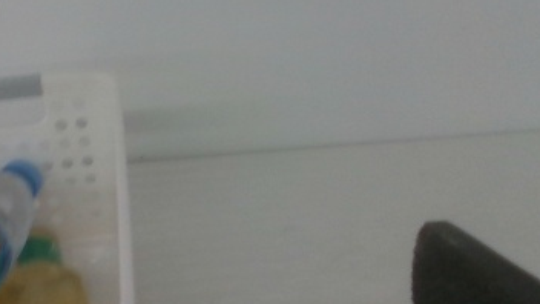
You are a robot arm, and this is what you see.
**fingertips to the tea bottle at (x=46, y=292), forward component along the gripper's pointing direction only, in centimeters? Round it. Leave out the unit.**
26

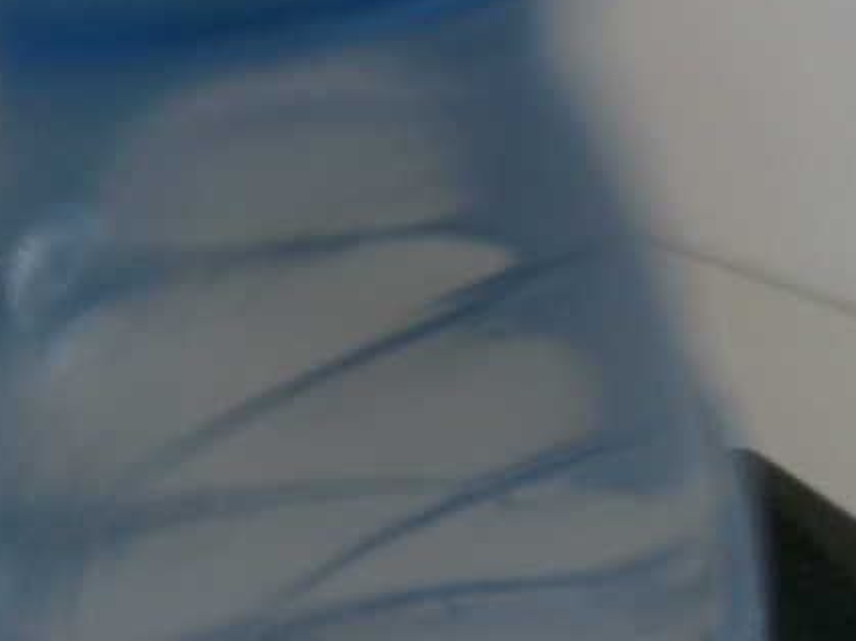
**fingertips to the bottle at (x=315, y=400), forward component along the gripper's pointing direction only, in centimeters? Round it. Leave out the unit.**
10

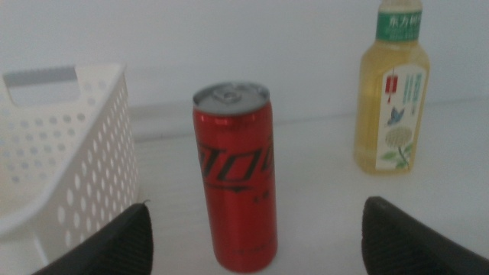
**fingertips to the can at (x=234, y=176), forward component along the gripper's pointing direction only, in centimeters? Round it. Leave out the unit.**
11

